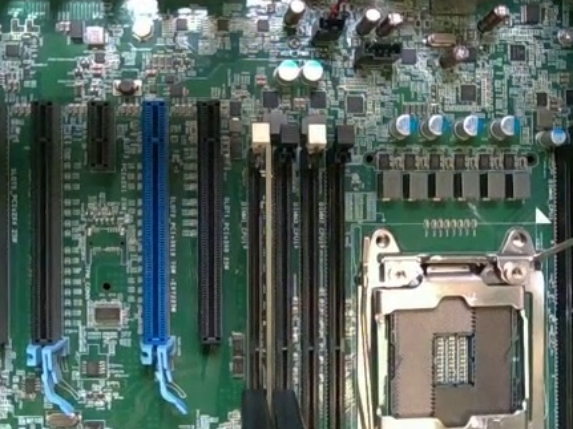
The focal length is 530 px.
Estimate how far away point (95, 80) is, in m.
0.202
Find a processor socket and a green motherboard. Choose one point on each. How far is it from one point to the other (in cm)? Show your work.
Processor socket: pixel (451, 323), depth ≈ 20.6 cm
Green motherboard: pixel (448, 193), depth ≈ 20.2 cm
Gap across the image ≈ 5.1 cm
Depth gap = 20.6 - 20.2 = 0.4 cm
Distance = sqrt(gap across the image^2 + depth gap^2) = sqrt(5.1^2 + 0.4^2) = 5.1 cm
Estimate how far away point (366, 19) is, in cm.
19.6
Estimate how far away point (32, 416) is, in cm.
19.9
